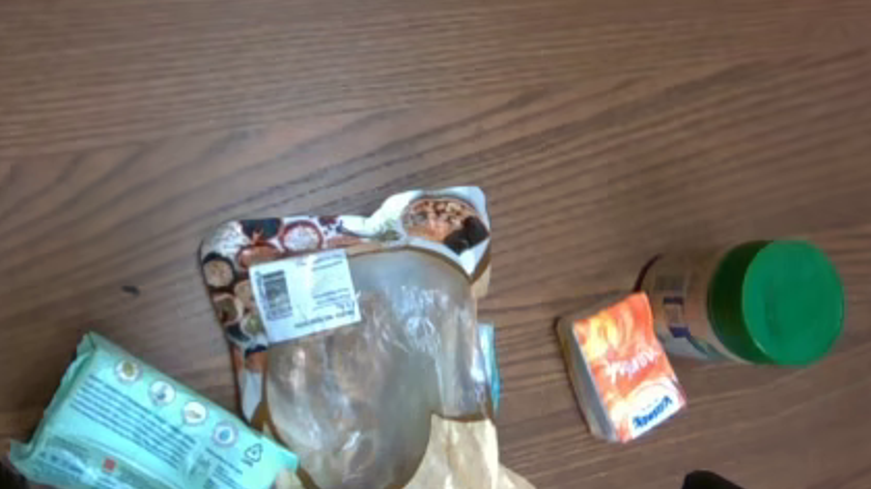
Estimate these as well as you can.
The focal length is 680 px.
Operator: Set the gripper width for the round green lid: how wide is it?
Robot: About 2.8 inches.
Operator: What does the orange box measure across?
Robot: About 2.2 inches.
